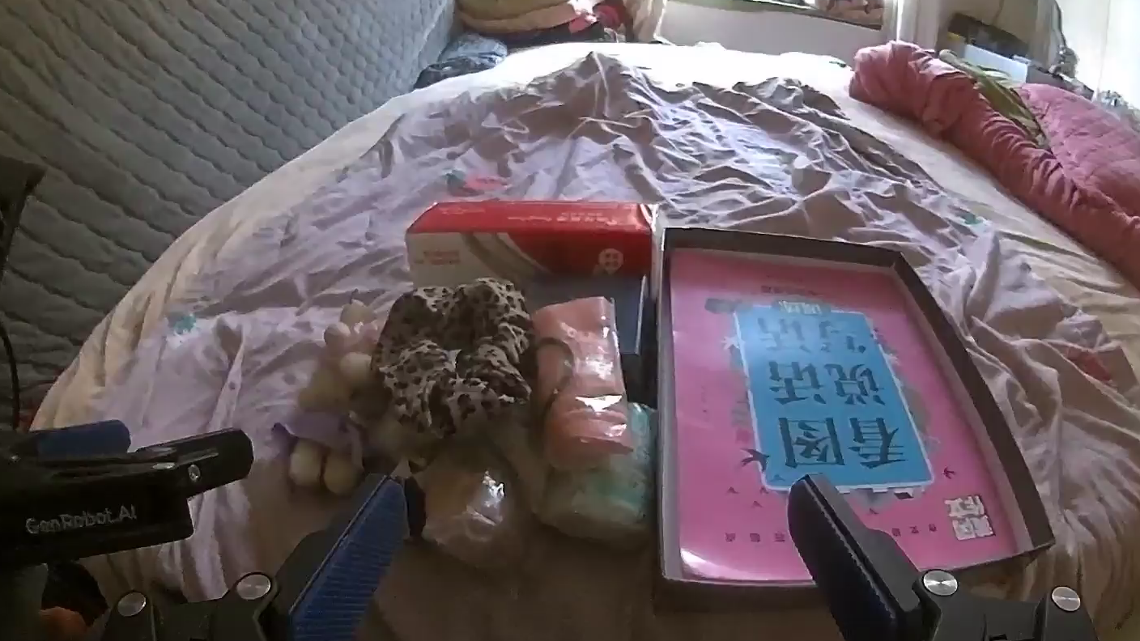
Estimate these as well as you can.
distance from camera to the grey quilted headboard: 615 mm
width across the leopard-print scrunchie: 76 mm
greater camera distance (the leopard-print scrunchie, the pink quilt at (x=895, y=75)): The pink quilt
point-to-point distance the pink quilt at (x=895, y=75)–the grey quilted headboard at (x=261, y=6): 1380 mm
